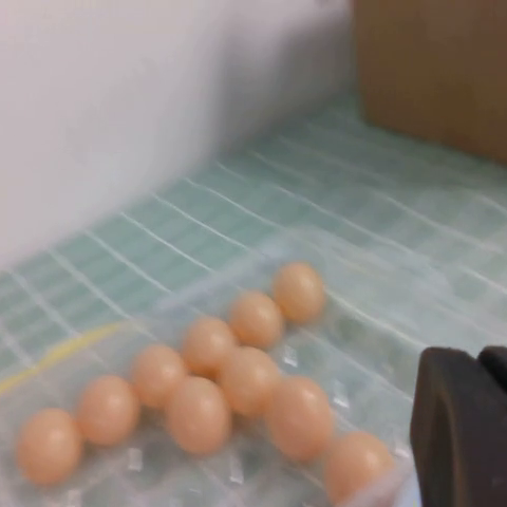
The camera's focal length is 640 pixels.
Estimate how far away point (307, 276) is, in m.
0.55
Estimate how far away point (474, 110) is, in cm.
69.5
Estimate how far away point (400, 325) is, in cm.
52.4
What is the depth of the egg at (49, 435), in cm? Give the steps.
Physical span ≈ 5.2 cm
Edge pixels: (49, 409), (49, 484)
Span in the image = 484 - 409 = 75 px
Depth = focal length × physical span / span in the image = 640 × 5.2 / 75 = 44.4 cm
